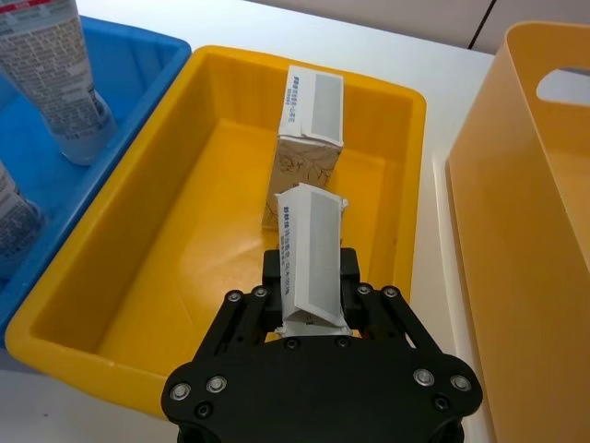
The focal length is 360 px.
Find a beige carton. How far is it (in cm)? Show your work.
Location: (312, 247)
Edges: (279, 260), (340, 258)
Apparent size = sqrt((340 - 279)^2 + (260 - 258)^2) = 61 px
Physical size ≈ 2.6 cm
Depth = focal length * physical size / apparent size = 360 * 2.6 / 61 = 15.3 cm
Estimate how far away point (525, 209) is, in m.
0.191
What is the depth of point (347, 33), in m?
0.407
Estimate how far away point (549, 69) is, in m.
0.268
